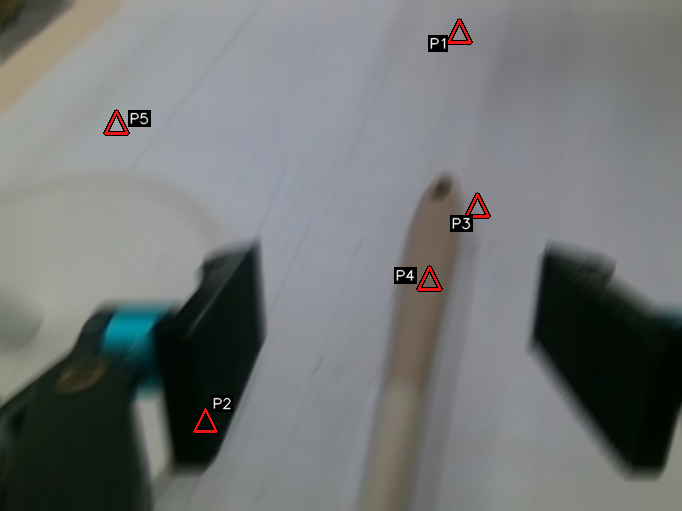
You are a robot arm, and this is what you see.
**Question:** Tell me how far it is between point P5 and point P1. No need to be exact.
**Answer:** 261 mm

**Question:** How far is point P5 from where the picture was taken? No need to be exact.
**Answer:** 322 mm

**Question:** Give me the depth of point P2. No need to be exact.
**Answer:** 75 mm

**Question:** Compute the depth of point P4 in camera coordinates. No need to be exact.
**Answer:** 208 mm

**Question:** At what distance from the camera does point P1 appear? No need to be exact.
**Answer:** 353 mm

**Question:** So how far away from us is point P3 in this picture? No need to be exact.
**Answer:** 250 mm

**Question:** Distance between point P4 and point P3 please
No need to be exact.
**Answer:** 67 mm

